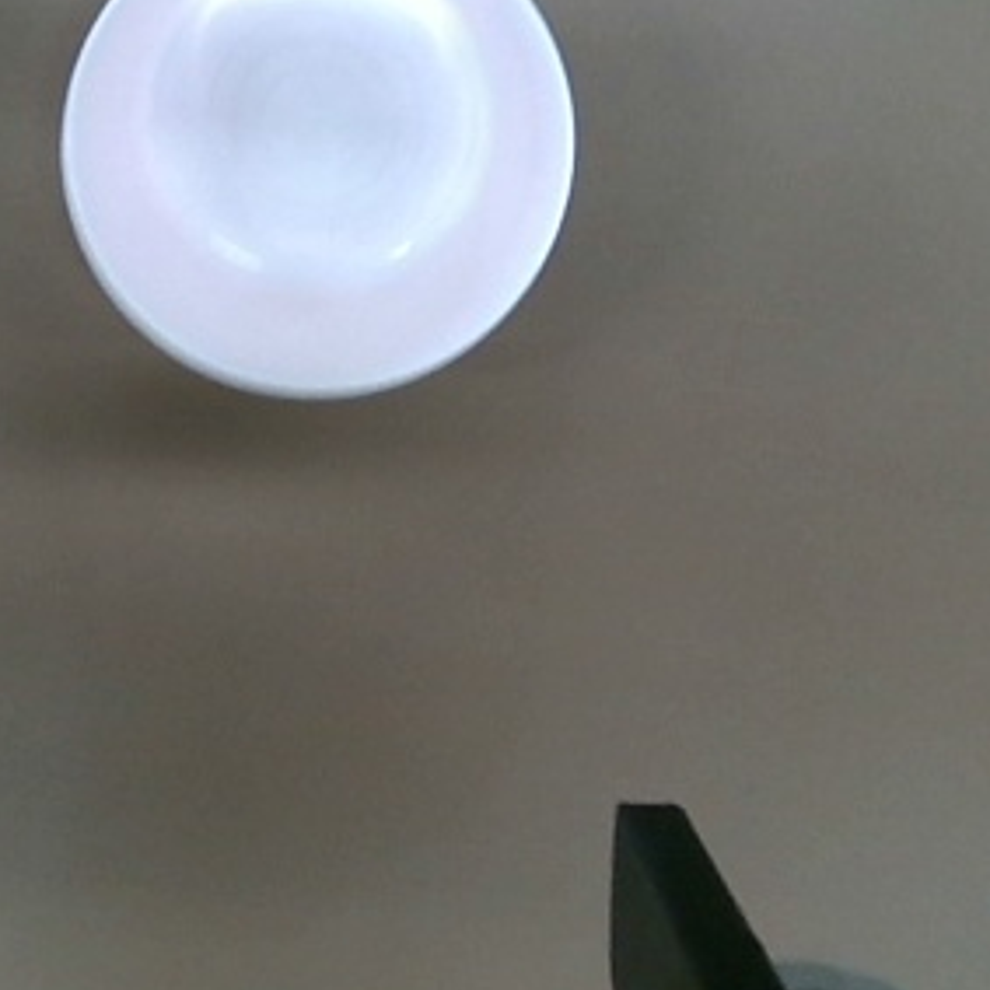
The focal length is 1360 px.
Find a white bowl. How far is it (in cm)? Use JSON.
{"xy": [320, 110], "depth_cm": 35.2}
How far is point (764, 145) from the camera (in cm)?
35.9
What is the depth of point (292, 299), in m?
0.362
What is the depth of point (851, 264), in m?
0.371
